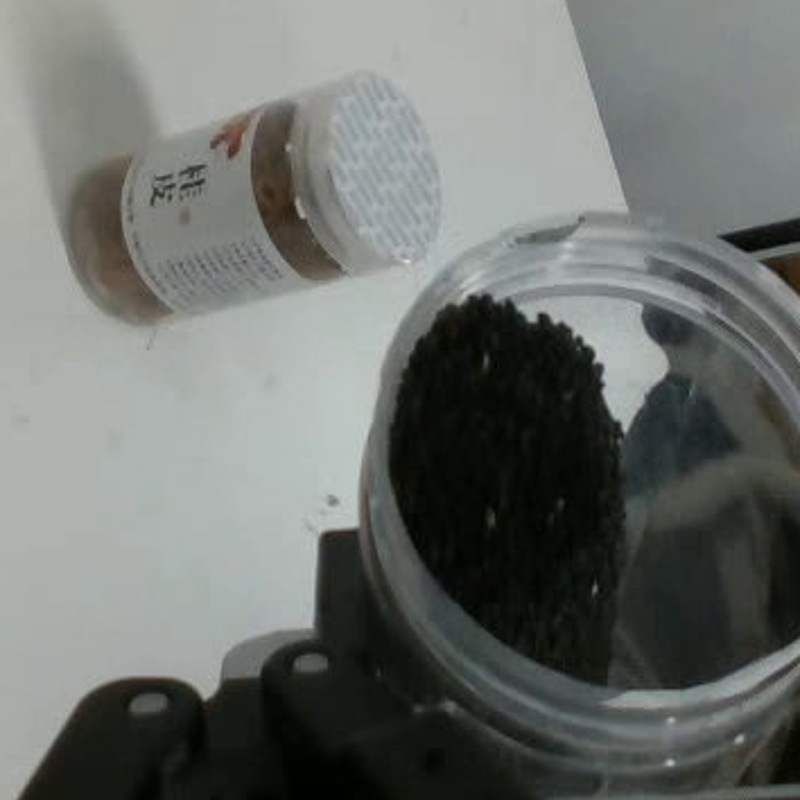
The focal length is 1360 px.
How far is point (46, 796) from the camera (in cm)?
12.2
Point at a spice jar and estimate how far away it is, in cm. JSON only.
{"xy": [292, 195], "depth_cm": 42.6}
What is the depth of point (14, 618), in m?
0.442
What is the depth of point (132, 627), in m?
0.483
